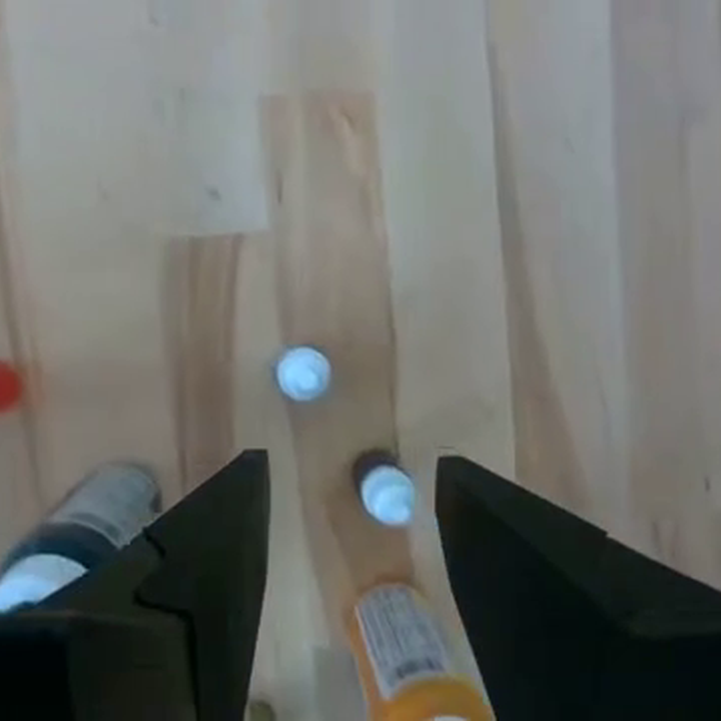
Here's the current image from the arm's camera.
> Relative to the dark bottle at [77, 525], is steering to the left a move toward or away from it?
toward
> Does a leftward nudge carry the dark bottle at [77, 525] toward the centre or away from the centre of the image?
away from the centre
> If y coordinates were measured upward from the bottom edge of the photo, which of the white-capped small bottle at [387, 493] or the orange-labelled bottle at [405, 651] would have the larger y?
the white-capped small bottle
